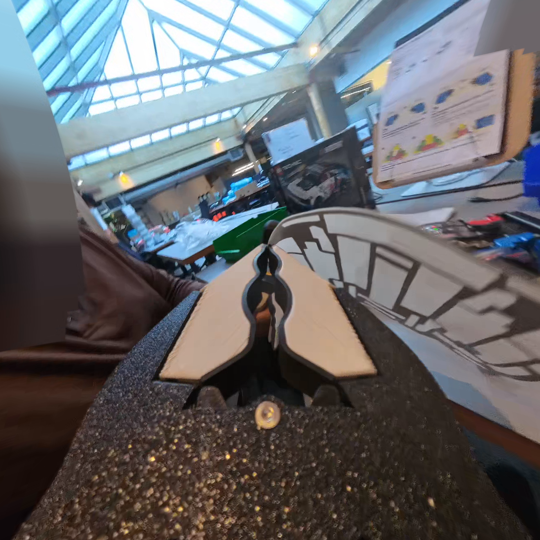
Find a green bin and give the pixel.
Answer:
(248,233)

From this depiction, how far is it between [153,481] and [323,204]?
0.912 metres

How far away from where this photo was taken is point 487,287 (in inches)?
4.11

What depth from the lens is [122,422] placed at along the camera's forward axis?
0.054 metres

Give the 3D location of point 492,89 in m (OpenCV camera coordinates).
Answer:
(0.503, -0.406, 0.511)

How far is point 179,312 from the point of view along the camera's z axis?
0.085 meters

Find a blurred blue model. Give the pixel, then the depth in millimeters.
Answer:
[514,242], 280 millimeters

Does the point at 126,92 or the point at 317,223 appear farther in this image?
the point at 126,92

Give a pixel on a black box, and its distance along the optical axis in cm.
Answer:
(318,181), 82.7 cm

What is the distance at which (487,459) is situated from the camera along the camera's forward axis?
20.0 cm

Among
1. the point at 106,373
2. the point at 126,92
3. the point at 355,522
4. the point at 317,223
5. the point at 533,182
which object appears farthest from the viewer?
the point at 126,92

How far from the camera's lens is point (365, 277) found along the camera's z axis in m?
0.149

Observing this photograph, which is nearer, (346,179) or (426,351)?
(426,351)

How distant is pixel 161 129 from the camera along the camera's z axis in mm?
4899

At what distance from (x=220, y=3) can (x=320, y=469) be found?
6.926 metres

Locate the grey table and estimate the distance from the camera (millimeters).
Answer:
(496, 409), 188 millimeters

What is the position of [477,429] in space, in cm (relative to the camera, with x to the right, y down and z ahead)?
(17.6, 13.4, 19.1)

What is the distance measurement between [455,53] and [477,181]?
1.062 feet

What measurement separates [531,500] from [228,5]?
7019 millimetres

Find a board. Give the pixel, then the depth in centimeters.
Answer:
[438,117], 59.6 centimeters

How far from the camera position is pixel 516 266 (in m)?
0.281

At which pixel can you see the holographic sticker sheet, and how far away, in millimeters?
(394, 263), 127 millimeters

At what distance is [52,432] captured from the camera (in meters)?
0.227
